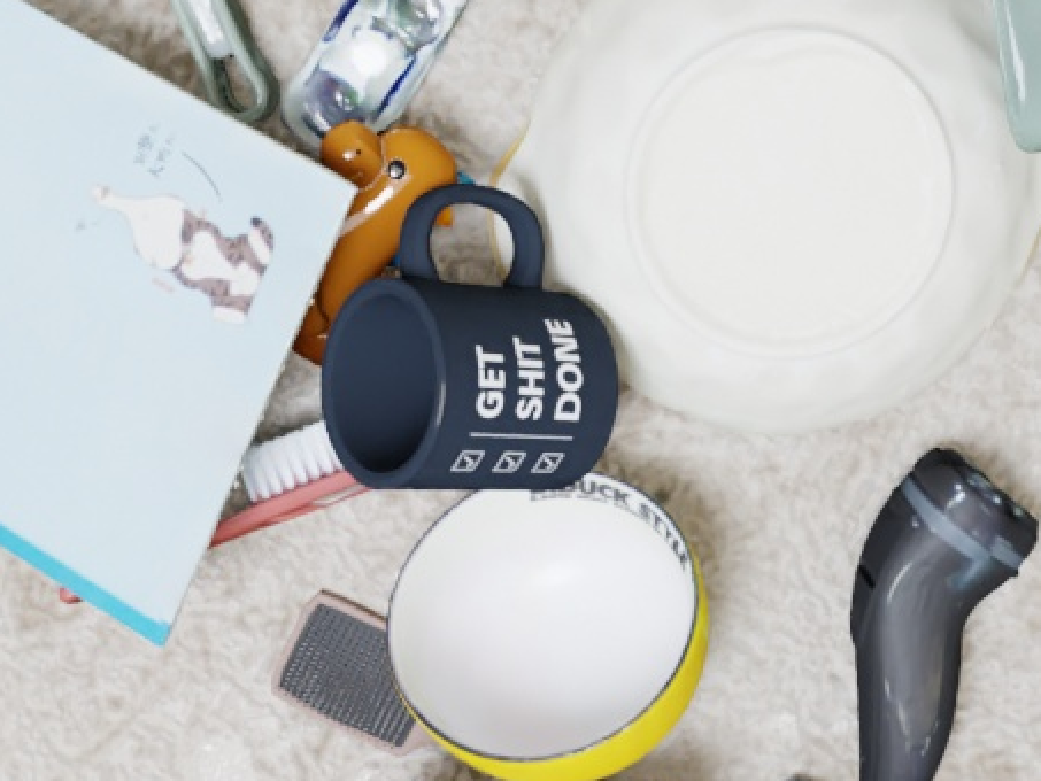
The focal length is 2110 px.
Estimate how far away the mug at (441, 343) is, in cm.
72.9
